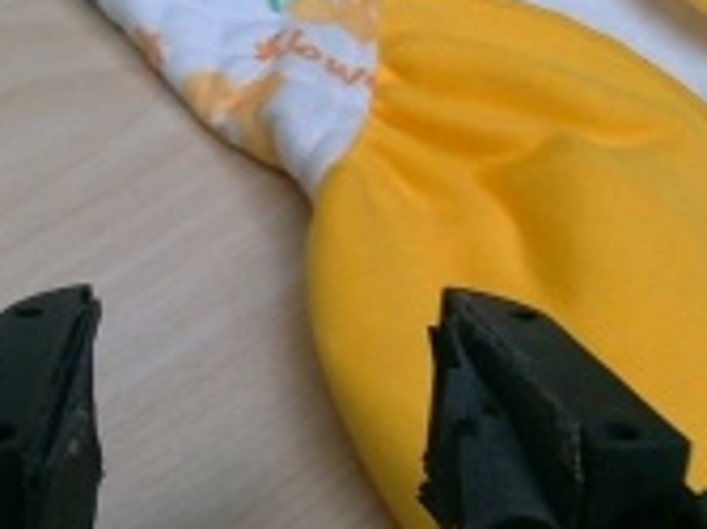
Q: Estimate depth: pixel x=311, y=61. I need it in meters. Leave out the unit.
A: 0.180
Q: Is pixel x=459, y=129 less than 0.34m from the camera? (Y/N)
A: Y
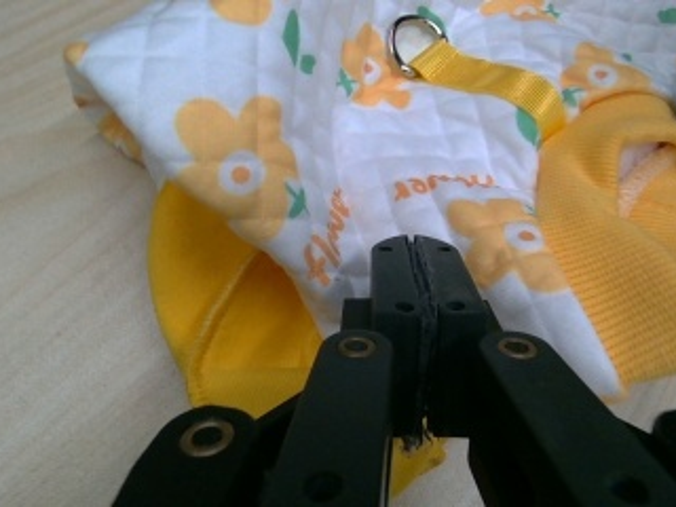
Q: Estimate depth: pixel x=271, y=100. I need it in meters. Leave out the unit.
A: 0.093
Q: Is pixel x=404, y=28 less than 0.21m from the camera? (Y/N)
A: Y
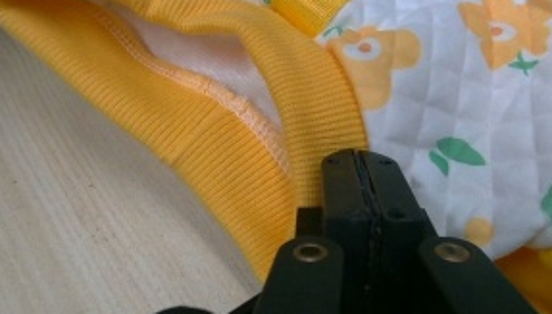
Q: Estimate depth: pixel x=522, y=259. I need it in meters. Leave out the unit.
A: 0.083
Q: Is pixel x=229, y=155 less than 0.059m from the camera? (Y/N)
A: N
